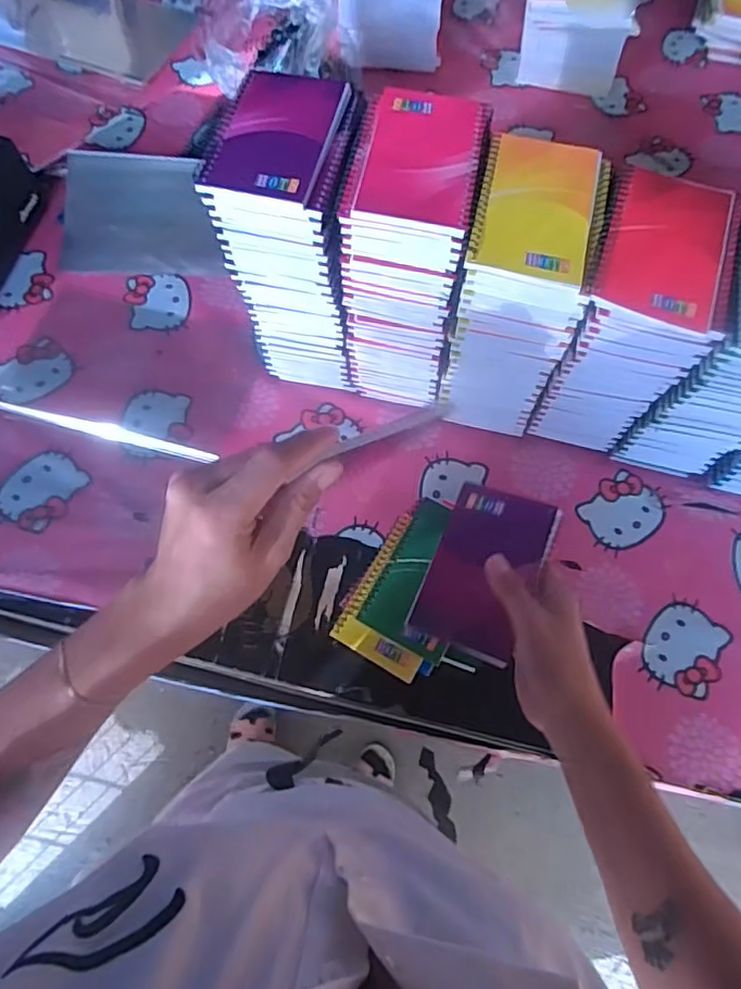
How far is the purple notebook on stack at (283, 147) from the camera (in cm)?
45.8
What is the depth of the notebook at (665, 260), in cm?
43.2
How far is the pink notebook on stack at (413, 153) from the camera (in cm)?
44.6
